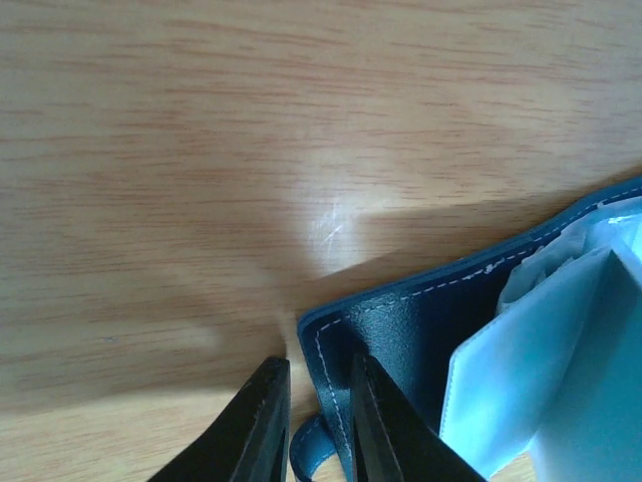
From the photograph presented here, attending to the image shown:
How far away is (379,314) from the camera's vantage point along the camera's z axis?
0.089m

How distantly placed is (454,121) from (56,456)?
4.40 inches

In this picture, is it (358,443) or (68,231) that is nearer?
(68,231)

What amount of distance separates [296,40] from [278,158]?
0.019m

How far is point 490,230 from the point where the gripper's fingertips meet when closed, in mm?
55

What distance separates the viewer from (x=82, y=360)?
3.02 inches

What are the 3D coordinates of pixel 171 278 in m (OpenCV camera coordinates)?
(-0.028, 0.008, 0.074)

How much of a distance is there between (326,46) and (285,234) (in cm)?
3.4

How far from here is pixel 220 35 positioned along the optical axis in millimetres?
57

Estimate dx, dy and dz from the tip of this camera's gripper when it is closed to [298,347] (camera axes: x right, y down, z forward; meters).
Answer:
(-0.005, -0.007, -0.001)

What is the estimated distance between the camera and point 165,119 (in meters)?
0.060

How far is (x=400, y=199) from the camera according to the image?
3.23 inches

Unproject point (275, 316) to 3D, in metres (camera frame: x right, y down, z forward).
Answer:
(-0.009, 0.017, 0.087)

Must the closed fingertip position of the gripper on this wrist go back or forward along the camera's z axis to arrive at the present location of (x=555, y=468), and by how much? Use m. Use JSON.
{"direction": "forward", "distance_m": 0.020}

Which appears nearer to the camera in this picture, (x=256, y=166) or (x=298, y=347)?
(x=256, y=166)

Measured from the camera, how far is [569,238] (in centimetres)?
9.6

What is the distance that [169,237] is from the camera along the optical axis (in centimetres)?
7.0

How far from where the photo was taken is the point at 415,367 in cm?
10.1

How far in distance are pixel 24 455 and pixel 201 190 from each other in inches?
2.81

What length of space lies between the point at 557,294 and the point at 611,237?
0.081ft

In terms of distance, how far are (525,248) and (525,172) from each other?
0.018m

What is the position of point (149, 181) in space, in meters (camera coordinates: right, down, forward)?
(-0.027, -0.009, 0.064)

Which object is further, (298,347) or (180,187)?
(298,347)

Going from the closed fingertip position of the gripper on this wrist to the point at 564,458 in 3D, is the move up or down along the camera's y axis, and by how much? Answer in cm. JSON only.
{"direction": "down", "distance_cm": 2.8}

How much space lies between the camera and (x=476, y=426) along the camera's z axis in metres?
0.099
